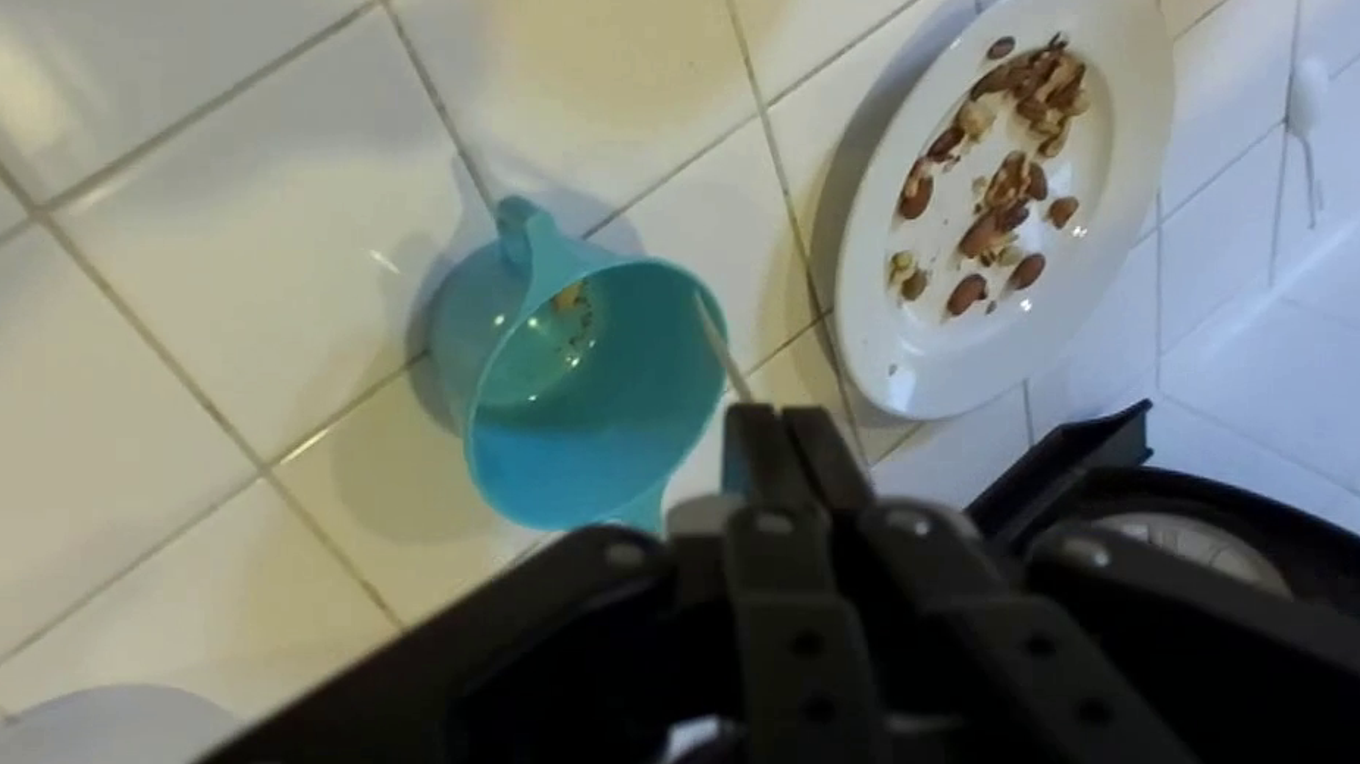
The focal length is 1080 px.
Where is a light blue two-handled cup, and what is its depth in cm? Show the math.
Location: (569, 343)
Endpoints: (431, 321), (698, 439)
Size in the image = sqrt((698 - 431)^2 + (439 - 321)^2) = 292 px
Actual size: about 10.0 cm
Depth = focal length * actual size / size in the image = 1080 * 10.0 / 292 = 37.0 cm
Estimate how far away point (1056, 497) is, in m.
0.608
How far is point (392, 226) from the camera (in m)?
0.343
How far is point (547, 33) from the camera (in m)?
0.342
